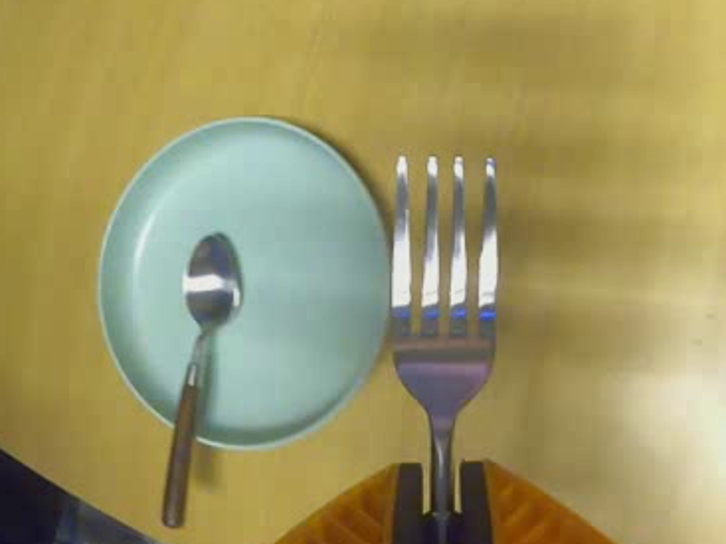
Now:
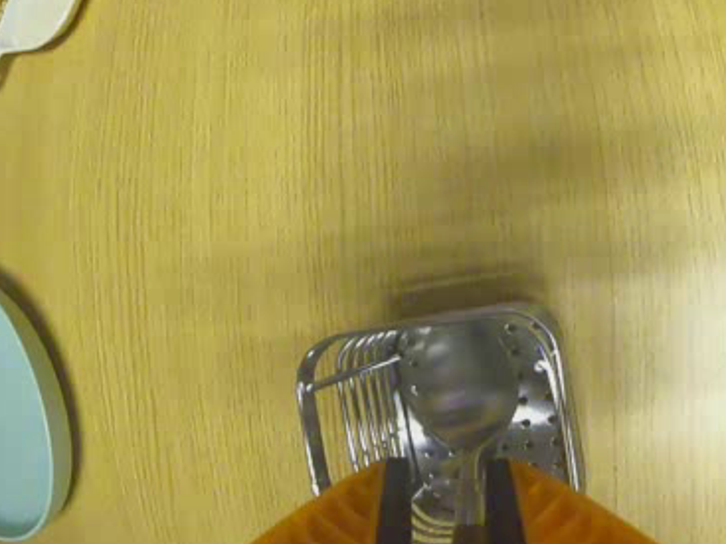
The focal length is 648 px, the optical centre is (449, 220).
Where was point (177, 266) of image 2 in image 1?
[583, 185]
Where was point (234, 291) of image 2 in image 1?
[645, 223]
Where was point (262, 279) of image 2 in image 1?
[678, 219]
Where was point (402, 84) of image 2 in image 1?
out of view
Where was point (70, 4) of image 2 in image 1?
out of view
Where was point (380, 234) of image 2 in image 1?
out of view
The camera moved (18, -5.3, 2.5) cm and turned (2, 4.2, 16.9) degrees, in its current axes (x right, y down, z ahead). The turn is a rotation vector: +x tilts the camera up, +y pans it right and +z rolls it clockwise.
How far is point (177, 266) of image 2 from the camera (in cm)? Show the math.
Match in image 1: (583, 185)
Lens distortion: too large to triangulate
Estimated depth ~ 31.5 cm
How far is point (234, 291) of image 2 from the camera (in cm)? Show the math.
Match in image 1: (645, 223)
Lens distortion: too large to triangulate
Estimated depth ~ 30.4 cm
